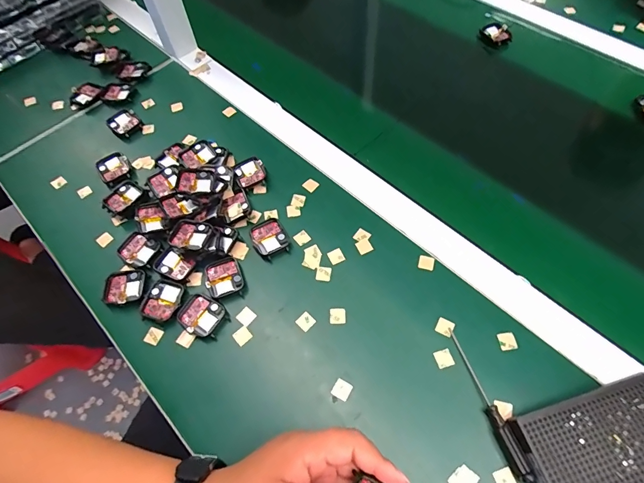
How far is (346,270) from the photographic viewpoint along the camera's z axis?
41.5 centimetres

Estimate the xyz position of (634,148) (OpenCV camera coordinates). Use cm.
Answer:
(67.4, -20.2, 82.6)

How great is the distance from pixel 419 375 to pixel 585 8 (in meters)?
0.667

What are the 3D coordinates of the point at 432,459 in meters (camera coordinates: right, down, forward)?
(0.094, 0.185, 0.324)

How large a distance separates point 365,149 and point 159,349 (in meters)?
0.338

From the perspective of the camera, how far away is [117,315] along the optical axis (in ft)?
1.315

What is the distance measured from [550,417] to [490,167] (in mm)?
525

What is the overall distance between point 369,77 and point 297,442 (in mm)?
937

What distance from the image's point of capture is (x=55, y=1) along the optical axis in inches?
24.37

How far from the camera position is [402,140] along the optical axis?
0.469 metres

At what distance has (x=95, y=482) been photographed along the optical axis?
282 mm

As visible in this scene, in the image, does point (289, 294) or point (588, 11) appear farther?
point (588, 11)

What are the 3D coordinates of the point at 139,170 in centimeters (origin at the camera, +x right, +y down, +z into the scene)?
(-23.7, -9.3, 49.8)

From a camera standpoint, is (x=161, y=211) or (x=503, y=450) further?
(x=161, y=211)

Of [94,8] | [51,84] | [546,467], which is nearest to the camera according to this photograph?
[546,467]

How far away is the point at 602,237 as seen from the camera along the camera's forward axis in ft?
2.937

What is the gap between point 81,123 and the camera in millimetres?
545

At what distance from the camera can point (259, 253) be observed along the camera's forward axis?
422 mm

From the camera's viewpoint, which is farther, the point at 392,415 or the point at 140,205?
the point at 140,205

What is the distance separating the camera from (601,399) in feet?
1.071

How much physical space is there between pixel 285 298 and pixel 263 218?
0.104 metres

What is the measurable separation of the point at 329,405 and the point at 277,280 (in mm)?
137

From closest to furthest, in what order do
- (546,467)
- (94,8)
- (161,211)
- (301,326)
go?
(546,467)
(301,326)
(161,211)
(94,8)
